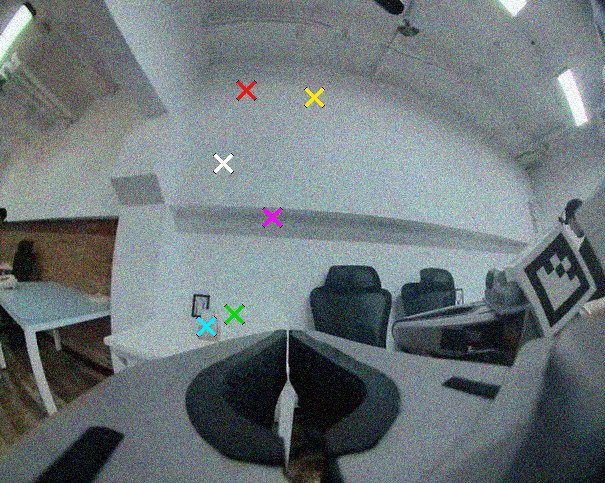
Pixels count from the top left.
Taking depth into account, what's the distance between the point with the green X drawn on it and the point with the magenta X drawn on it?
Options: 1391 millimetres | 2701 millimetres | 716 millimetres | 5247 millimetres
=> 716 millimetres
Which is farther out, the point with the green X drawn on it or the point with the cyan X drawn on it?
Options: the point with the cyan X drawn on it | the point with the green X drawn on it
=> the point with the green X drawn on it
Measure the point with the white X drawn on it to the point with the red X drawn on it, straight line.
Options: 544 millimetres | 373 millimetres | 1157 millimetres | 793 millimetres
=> 793 millimetres
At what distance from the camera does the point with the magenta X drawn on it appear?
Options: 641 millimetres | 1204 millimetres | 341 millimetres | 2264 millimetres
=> 1204 millimetres
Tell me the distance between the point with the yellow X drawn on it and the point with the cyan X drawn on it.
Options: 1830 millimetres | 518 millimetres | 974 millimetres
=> 1830 millimetres
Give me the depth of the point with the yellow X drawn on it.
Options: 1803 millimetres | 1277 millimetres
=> 1277 millimetres
